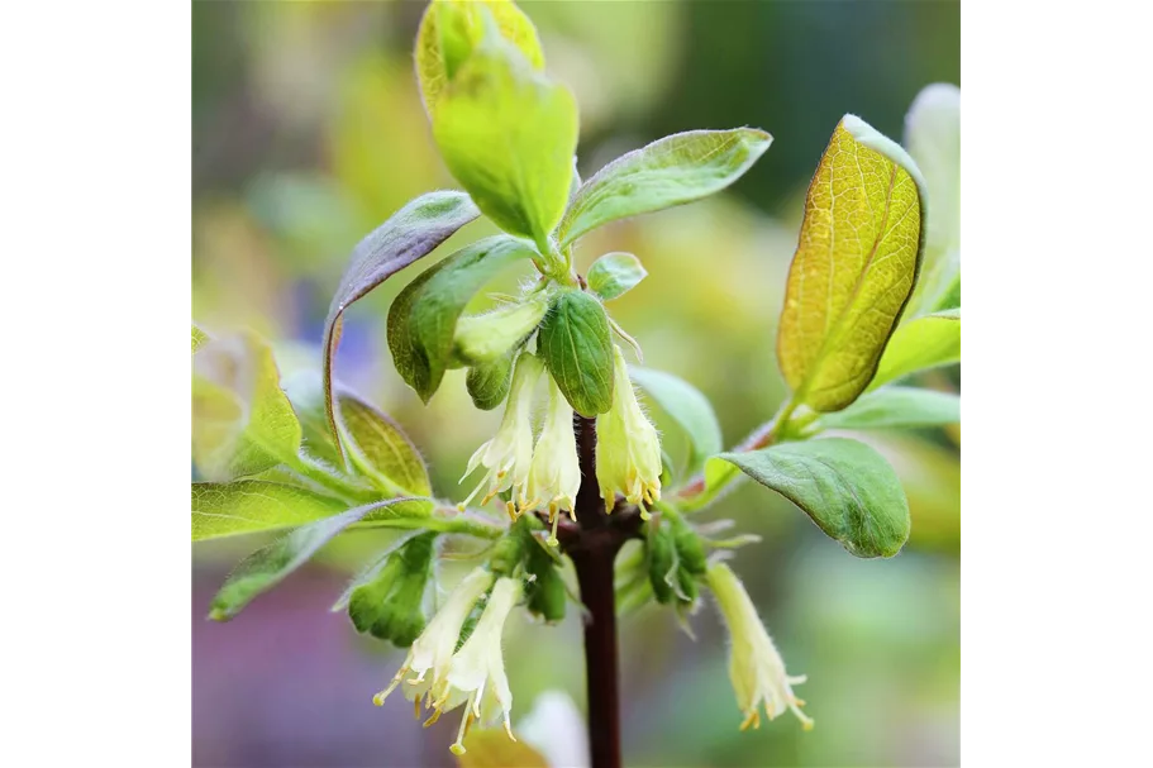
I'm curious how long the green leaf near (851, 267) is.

Roughly 0.03 meters.

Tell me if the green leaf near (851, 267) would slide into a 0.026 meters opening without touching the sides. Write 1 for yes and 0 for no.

1

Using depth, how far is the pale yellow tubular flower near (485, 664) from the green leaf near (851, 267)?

Roughly 0.05 meters.

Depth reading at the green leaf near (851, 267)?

Roughly 0.16 meters.

